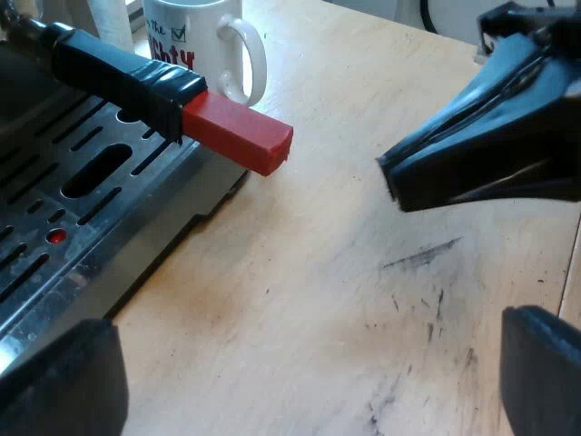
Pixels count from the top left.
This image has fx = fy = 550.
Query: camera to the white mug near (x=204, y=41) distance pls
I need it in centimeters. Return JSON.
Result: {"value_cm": 44.6}
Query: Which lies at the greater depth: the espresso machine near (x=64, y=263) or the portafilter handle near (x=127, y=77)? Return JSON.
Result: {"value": "espresso machine"}
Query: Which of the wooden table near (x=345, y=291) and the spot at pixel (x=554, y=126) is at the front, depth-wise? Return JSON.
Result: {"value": "spot at pixel (x=554, y=126)"}
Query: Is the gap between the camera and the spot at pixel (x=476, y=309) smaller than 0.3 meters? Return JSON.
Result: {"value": false}
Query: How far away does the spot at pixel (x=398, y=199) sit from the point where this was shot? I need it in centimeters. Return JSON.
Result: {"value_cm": 22.5}
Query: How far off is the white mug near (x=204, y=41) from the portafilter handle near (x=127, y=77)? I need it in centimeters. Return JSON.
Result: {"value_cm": 21.7}
